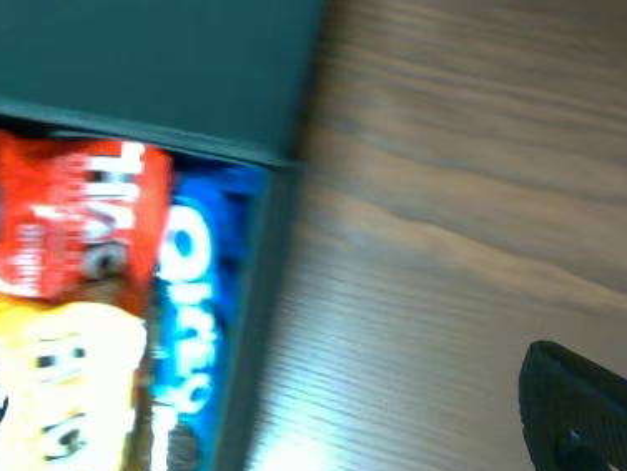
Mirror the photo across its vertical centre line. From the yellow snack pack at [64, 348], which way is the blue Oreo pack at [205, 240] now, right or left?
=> Left
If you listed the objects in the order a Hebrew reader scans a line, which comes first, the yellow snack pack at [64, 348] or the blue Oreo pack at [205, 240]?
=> The blue Oreo pack
